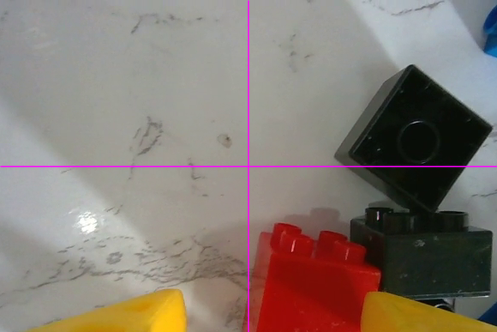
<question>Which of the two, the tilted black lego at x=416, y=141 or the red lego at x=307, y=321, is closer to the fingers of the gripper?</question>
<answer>the red lego</answer>
